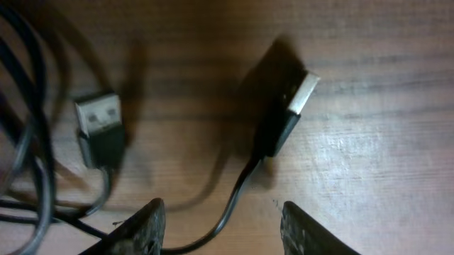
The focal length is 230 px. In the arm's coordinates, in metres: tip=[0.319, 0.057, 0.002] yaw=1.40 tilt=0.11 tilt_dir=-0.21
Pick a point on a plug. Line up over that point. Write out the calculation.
Plug: pixel (98, 110)
Spot straight below the gripper: (224, 188)
Offset right in the image ≈ -0.046 m
Offset up in the image ≈ 0.040 m
Image right, in the arm's axes = (cos(yaw), sin(yaw)) = (cos(1.40), sin(1.40)) = (0.170, 0.985)
Image up, in the arm's axes = (-sin(yaw), cos(yaw)) = (-0.985, 0.170)
Move = offset right × image right + offset up × image up = -0.046 × (0.170, 0.985) + 0.040 × (-0.985, 0.170) = (-0.047, -0.039) m
New position = tip + move = (0.319, 0.057) + (-0.047, -0.039) = (0.272, 0.018) m
Distance to move = √((-0.047)² + (-0.039)²) = 0.061 m
Lined up to begin with (within 0.02 m)? 0.061 ≥ 0.02, so no
